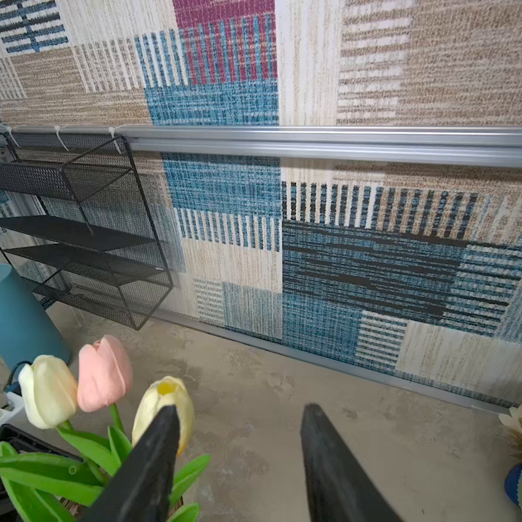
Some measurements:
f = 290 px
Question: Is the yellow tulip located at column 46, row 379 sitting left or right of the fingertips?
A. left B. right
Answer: A.

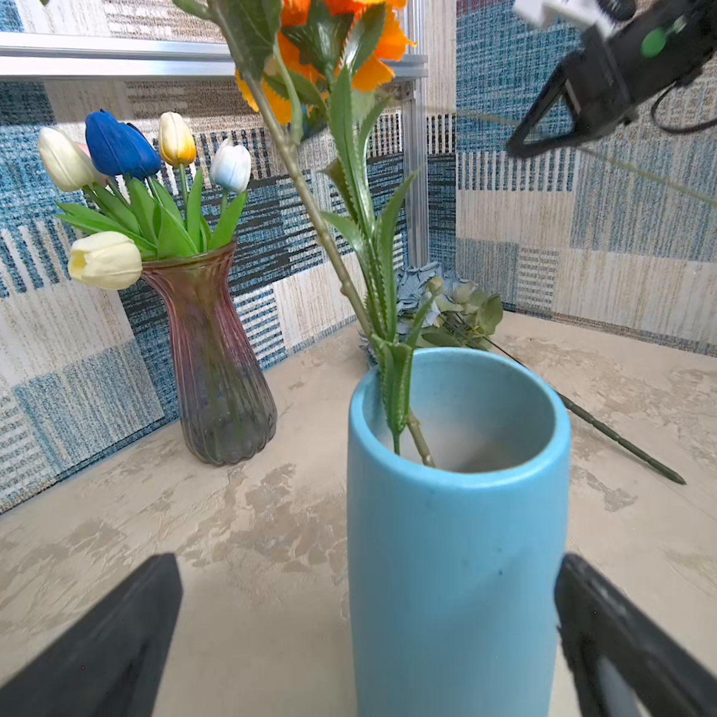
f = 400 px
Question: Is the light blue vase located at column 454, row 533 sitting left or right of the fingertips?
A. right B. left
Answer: A.

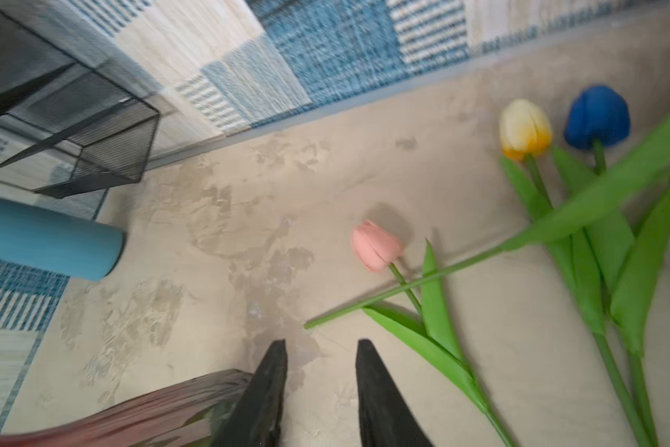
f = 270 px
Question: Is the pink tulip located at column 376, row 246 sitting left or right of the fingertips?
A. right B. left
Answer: A.

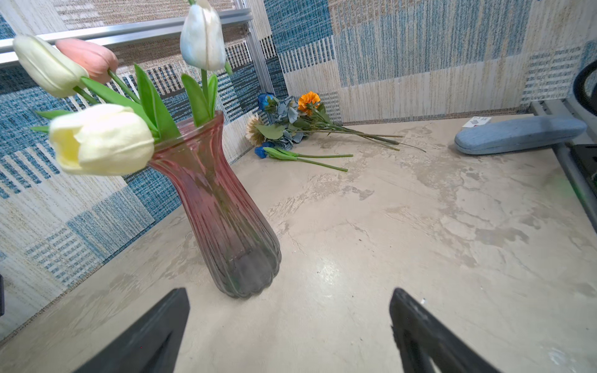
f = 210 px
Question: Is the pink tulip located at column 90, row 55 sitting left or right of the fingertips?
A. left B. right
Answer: A.

